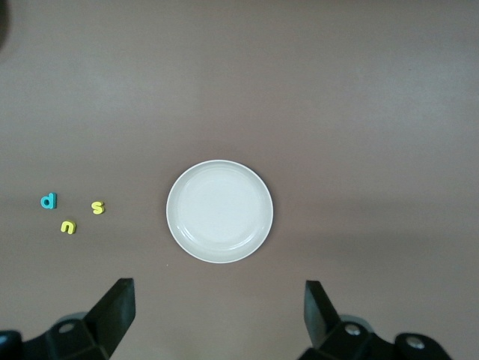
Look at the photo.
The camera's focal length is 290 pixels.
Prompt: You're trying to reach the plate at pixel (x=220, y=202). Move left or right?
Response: Aligning the TCP with the plate at pixel (x=220, y=202) requires a shift to the left.

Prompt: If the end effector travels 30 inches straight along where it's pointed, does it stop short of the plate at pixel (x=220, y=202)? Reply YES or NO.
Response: NO.

